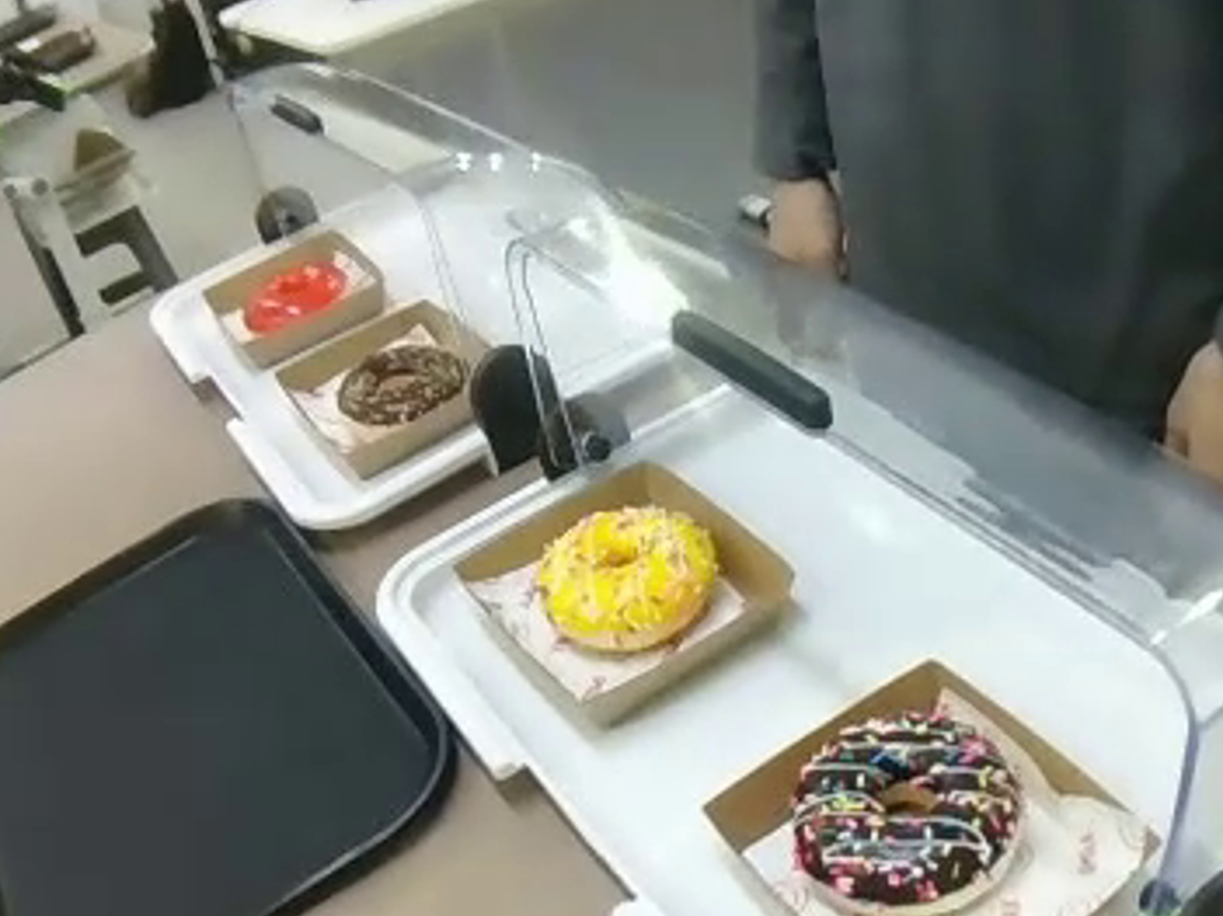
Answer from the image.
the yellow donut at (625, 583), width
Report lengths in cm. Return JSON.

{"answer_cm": 8.9}

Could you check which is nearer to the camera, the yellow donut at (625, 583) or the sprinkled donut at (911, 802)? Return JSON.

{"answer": "sprinkled donut"}

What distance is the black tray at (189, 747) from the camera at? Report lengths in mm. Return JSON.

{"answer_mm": 641}

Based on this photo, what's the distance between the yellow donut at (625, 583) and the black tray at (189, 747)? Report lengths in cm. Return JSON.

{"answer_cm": 25.9}

